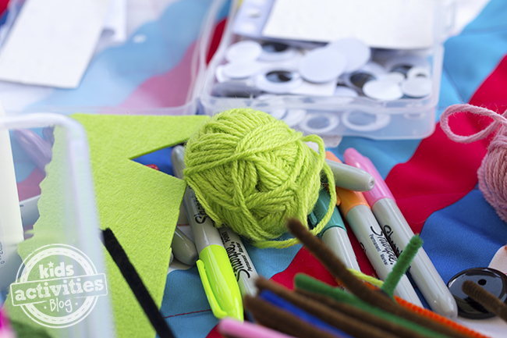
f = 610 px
the pink marker located at <402, 238> camera depth:
30 cm
estimated 3D distance, the pink marker located at <402, 238> to the sharpie marker located at <210, 252>:
10 cm
grip width for the ball of green yarn:
8 cm
